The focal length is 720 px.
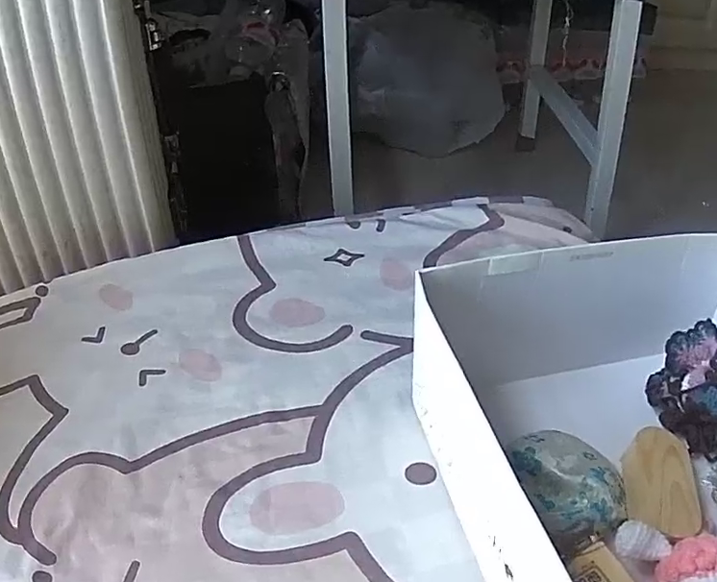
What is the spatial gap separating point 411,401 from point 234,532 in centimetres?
16.4

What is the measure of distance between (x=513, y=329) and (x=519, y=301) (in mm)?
24

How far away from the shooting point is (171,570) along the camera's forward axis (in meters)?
0.422

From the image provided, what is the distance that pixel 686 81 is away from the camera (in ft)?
5.038

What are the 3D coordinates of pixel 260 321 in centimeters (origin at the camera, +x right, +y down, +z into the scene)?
(-8.4, 2.4, 61.5)

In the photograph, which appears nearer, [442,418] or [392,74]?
[442,418]

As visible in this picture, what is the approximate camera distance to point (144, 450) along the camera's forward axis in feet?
1.667

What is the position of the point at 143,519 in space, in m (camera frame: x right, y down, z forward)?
(-0.150, 0.148, 0.456)

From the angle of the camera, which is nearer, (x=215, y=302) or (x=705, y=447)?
(x=705, y=447)

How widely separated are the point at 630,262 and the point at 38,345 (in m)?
0.514

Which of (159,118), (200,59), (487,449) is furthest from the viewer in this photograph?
(200,59)

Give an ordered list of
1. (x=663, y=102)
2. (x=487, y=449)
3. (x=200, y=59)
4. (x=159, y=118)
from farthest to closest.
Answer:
(x=663, y=102)
(x=200, y=59)
(x=159, y=118)
(x=487, y=449)

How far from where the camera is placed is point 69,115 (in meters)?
0.641

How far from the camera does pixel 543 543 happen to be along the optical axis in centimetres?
28.7

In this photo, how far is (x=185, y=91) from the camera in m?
0.926

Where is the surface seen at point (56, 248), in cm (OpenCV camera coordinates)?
(-31.9, -5.8, 71.2)

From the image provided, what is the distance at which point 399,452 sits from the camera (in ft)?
1.590

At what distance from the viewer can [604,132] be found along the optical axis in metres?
0.851

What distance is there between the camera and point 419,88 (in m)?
1.192

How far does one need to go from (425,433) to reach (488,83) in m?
0.872

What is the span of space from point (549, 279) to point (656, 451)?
13.8cm

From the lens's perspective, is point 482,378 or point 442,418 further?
point 482,378

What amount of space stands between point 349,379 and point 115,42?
38.2 cm
